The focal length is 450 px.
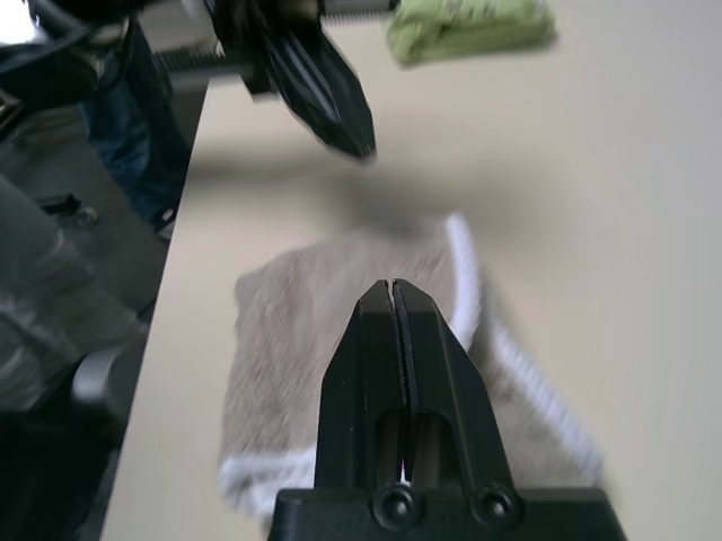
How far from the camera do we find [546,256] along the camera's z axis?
276 mm

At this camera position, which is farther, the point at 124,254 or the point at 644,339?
the point at 124,254

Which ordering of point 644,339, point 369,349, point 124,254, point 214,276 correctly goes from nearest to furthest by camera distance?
point 369,349
point 644,339
point 214,276
point 124,254

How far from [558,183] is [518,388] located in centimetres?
15.7

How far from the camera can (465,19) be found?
1.319ft

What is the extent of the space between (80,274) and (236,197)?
0.724m

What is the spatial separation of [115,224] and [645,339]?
170.6cm

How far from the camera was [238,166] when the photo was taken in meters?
0.389

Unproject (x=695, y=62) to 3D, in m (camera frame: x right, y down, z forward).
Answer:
(0.271, -0.165, 0.350)

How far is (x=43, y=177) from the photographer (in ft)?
5.950

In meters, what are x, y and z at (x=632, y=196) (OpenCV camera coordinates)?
(0.180, -0.048, 0.286)

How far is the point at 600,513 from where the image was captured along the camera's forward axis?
6.1 cm

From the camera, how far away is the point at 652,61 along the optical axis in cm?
36.1

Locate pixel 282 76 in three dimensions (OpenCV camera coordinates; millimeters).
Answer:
(-37, -100, 227)

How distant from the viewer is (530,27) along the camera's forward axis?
0.399 meters

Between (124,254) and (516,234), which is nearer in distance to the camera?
(516,234)

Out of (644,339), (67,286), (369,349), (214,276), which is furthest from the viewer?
(67,286)

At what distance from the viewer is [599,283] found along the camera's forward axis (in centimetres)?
25.8

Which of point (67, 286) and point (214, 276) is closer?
point (214, 276)

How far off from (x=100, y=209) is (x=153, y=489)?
1.668 m

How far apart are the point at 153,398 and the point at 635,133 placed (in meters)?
0.378

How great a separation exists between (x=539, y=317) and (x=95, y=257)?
1595 mm

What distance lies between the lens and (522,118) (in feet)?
1.160
